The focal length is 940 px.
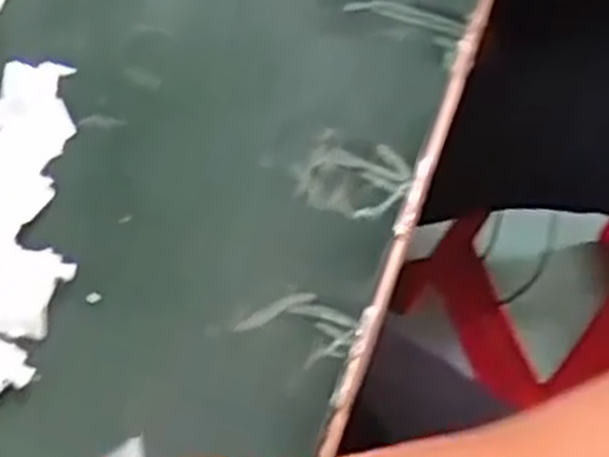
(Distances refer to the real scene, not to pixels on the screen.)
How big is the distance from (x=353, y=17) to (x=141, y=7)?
4.10 inches

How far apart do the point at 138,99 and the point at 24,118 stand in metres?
0.052

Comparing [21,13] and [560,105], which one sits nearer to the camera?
[21,13]

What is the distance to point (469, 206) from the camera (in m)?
0.970

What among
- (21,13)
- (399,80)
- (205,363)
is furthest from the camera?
(399,80)

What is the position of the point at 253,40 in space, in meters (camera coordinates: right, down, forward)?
(-0.025, -0.091, 0.454)

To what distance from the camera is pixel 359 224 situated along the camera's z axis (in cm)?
37.0

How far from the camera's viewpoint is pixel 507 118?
93.8 cm

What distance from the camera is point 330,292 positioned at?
1.166ft

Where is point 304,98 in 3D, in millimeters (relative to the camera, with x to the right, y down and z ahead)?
(0, -62, 447)

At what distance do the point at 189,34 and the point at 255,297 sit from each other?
149 mm

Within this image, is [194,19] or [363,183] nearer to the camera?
[363,183]

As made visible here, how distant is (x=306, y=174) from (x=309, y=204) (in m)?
0.014

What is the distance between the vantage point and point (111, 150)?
15.07 inches

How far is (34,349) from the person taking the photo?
1.061ft

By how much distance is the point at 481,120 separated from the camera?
0.925 meters

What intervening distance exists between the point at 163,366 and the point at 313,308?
0.060 metres

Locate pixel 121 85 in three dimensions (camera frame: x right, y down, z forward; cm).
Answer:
(-8.0, -6.3, 40.4)

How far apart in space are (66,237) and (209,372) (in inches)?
3.03

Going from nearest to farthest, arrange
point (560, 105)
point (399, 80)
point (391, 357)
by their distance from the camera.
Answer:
point (399, 80) → point (391, 357) → point (560, 105)

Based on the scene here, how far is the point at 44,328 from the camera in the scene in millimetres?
323

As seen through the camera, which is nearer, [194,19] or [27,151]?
[27,151]

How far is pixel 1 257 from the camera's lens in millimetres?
330
